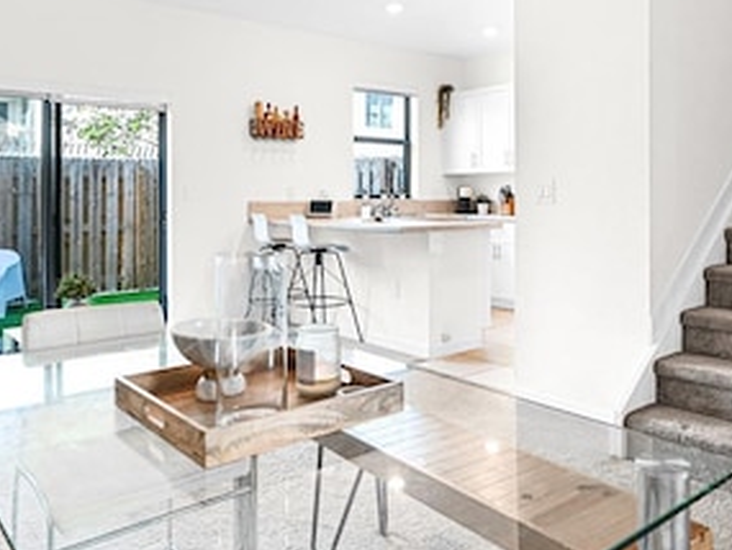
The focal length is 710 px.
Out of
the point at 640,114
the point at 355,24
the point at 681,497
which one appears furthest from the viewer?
the point at 355,24

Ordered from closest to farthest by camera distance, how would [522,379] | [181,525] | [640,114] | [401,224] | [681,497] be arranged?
[681,497]
[181,525]
[640,114]
[522,379]
[401,224]

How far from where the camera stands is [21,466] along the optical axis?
1623mm

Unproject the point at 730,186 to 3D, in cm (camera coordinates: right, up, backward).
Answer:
(189, 47, -362)

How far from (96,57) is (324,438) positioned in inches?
162

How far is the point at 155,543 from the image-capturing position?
5.13ft

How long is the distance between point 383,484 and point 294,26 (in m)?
4.99

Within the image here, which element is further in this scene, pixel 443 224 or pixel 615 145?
pixel 443 224

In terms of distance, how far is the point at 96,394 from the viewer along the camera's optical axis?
211 centimetres

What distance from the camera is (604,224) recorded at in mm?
3362

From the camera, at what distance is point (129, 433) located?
1831 mm

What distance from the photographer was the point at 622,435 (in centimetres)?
160

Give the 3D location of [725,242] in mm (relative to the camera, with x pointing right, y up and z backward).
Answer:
(1829, 176, -3579)

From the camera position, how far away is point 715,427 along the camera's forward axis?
2.95m

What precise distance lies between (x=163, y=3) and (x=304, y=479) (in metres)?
4.41

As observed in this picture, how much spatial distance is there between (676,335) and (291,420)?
7.46 feet

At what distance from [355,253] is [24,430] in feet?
12.2

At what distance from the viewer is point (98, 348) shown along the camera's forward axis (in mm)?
2601

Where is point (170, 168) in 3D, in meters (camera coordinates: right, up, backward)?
(-1.46, 0.83, -5.37)

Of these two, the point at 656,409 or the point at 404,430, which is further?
the point at 656,409

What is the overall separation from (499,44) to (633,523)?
603 centimetres

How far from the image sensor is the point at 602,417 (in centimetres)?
343

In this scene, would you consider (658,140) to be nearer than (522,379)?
Yes
